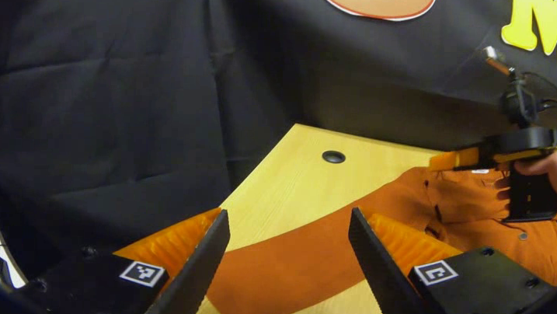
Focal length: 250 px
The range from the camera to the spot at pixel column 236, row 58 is 58.3 cm.
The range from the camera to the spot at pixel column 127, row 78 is 47.1 cm.
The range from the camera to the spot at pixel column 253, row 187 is 42.6 cm.
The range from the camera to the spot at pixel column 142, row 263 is 8.0 cm.
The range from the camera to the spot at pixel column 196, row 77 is 55.6 cm.
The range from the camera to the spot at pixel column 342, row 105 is 58.9 cm.
